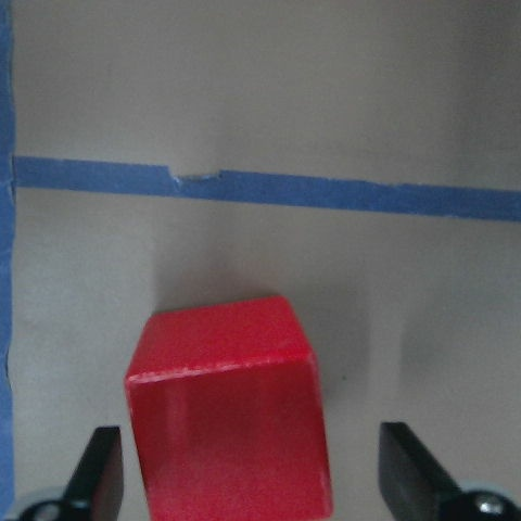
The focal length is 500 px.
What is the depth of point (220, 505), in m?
0.13
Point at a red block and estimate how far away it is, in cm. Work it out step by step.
Location: (224, 398)
Edges: (134, 431), (321, 404)
Apparent span = √((321 − 134)² + (431 − 404)²) = 189 px
Actual span ≈ 4.8 cm
Depth = focal length × actual span / apparent span = 500 × 4.8 / 189 = 12.7 cm
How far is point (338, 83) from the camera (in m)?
0.16
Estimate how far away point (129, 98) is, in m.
0.16
